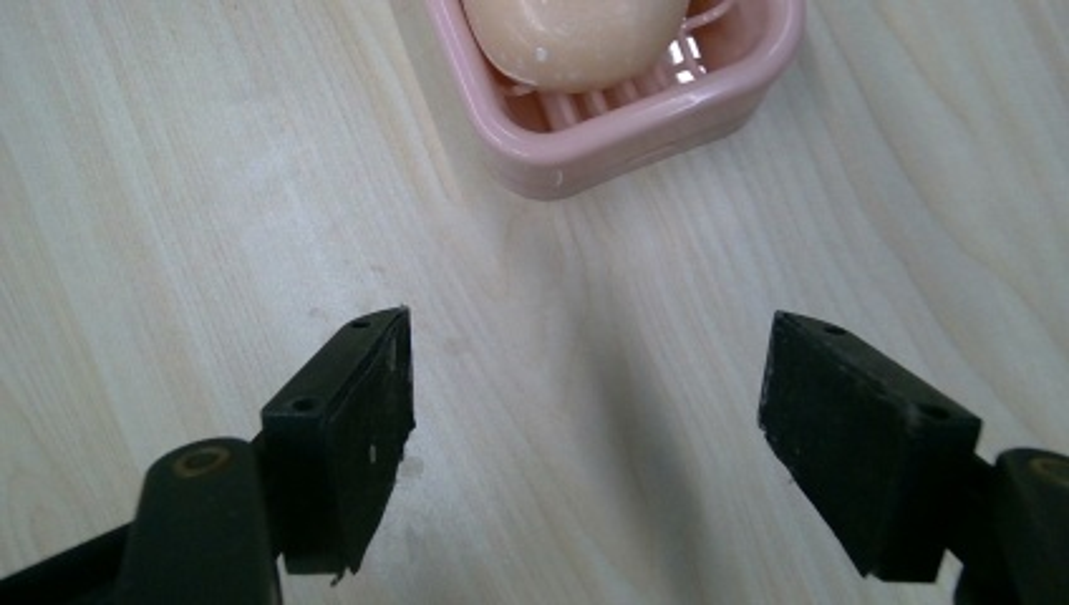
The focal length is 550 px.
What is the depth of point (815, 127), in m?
0.16
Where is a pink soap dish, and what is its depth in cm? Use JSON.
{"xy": [566, 142], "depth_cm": 12.9}
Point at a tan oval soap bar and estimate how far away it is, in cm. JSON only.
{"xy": [566, 44], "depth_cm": 12.3}
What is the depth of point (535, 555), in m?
0.16
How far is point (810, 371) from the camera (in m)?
0.08
